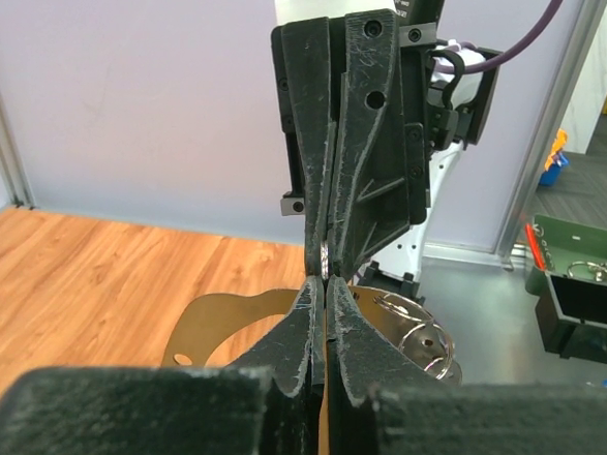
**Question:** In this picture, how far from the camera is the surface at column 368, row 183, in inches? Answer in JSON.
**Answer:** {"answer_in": 7.9}

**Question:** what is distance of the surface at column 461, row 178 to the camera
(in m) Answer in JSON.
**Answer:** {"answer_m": 0.825}

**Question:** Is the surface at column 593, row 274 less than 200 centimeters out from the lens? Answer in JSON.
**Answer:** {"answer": true}

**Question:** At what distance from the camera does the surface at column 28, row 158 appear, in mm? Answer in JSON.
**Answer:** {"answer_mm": 945}

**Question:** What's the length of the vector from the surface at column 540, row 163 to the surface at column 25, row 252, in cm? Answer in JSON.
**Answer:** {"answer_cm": 93.0}

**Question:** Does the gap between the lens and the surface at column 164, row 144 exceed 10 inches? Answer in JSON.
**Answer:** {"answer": true}

